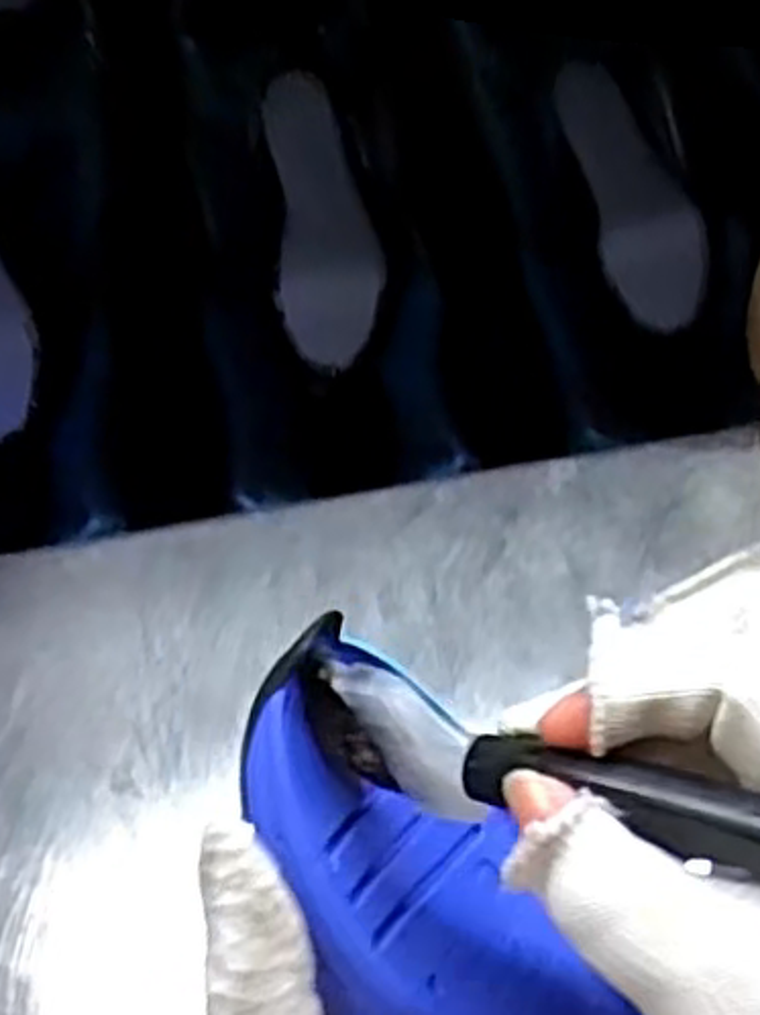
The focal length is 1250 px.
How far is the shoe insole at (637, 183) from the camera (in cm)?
75.5
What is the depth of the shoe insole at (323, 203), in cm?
74.0
